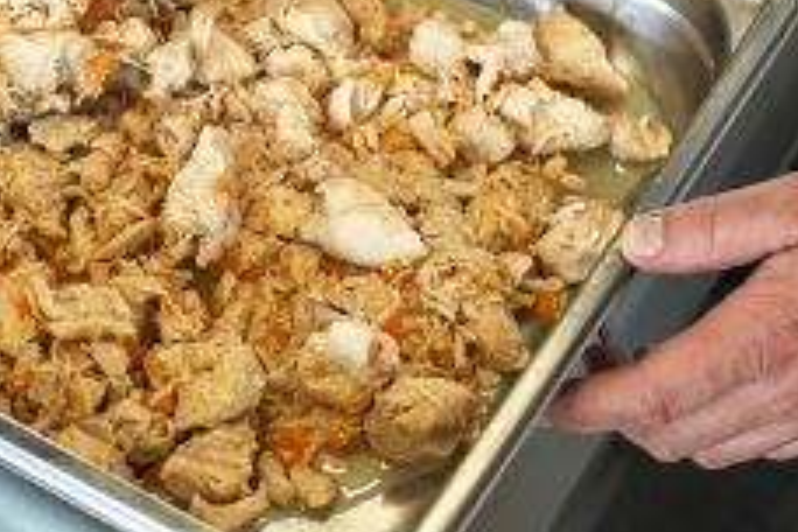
**What size is the diced chicken piece at (x=204, y=201) along its longest edge, in inches?**
1.7

**From this vantage point, how far off is the diced chicken piece at (x=204, y=201), in inches?**
33.0

